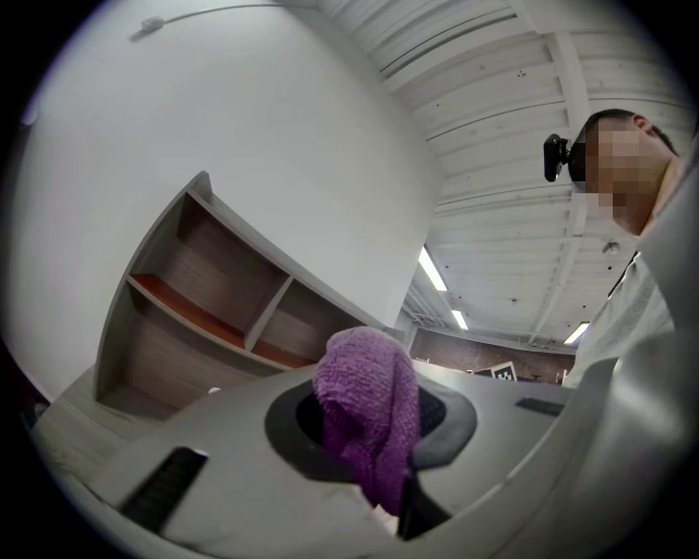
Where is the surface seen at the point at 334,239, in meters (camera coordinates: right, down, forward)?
(-0.084, -0.151, 0.653)

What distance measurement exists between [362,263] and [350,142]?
60.3 centimetres

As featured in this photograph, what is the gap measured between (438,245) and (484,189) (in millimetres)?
1097

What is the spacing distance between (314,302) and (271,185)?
0.434 m

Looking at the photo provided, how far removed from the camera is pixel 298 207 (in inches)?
21.26

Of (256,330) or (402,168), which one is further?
(402,168)

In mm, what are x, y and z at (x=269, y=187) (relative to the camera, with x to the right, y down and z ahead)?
(-281, -293, 462)

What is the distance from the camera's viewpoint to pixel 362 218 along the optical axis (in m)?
0.749

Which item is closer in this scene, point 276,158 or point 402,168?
point 276,158

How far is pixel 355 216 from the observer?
28.36 inches

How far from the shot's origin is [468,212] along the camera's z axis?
161.1 cm

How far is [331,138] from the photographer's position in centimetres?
59.9

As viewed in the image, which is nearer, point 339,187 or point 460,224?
point 339,187

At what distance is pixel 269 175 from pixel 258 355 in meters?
0.539

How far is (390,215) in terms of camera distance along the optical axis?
34.99 inches

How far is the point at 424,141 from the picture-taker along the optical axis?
1.211 metres

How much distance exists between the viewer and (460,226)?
1833mm

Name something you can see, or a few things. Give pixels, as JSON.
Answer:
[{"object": "cloth", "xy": [369, 412]}]
